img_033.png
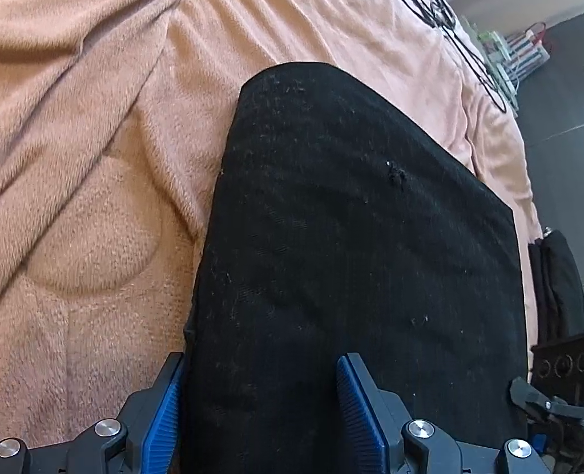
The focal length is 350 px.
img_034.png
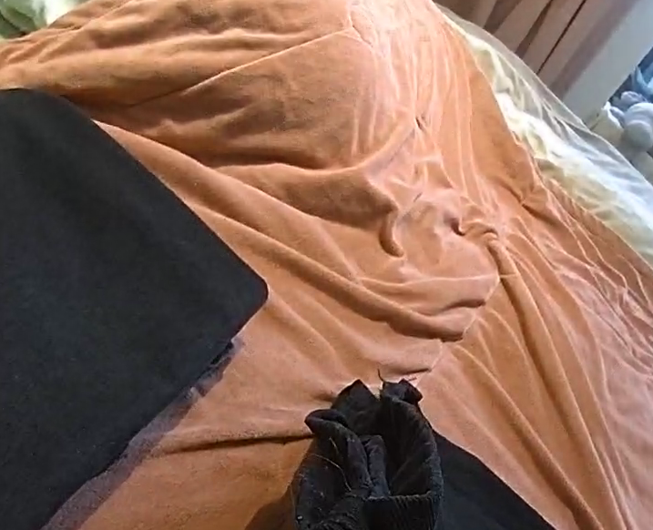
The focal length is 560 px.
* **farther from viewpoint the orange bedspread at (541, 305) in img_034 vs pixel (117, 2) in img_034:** orange bedspread at (541, 305) in img_034
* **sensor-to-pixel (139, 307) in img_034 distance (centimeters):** 23.3
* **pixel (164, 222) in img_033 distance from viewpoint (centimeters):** 12.0
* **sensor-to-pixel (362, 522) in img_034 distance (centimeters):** 8.4
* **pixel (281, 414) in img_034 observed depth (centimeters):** 27.2
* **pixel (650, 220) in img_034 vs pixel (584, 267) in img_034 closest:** pixel (584, 267) in img_034
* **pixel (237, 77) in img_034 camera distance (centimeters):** 40.7
